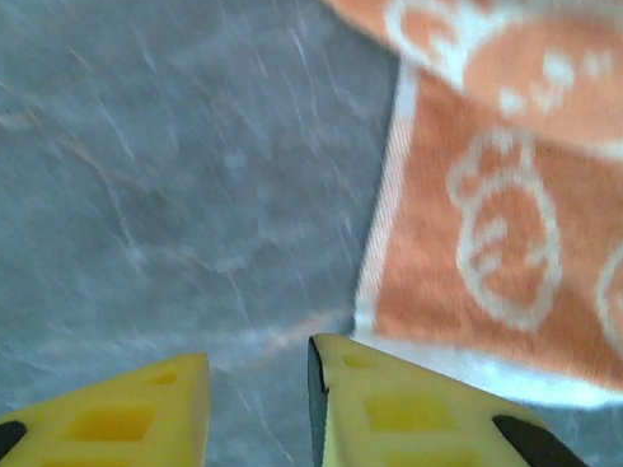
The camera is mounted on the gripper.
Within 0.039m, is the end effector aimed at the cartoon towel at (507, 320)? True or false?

false

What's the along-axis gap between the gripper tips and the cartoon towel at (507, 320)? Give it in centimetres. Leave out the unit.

5.5

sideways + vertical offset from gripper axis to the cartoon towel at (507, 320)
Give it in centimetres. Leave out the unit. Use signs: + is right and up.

(7.9, -3.8)

